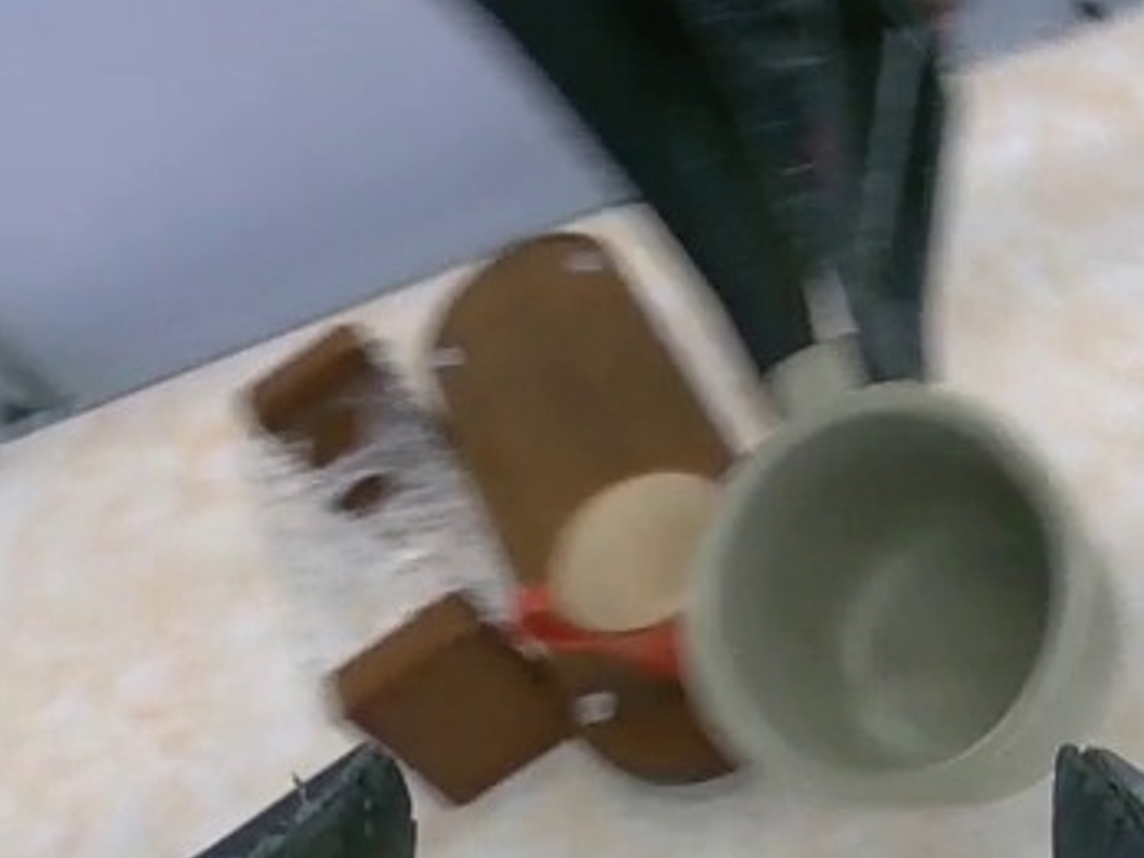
Width-wise, the cup at (905,616) comes in at 68 mm.
